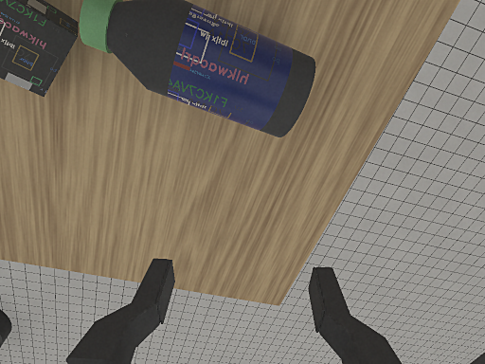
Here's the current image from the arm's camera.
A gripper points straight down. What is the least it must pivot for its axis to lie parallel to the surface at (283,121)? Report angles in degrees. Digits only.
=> 68
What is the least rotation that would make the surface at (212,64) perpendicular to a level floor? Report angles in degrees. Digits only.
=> 79
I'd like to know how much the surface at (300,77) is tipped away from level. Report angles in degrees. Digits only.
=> 37
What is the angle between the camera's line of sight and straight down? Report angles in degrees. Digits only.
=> 31
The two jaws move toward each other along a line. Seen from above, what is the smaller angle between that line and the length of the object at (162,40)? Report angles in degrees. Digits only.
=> 20
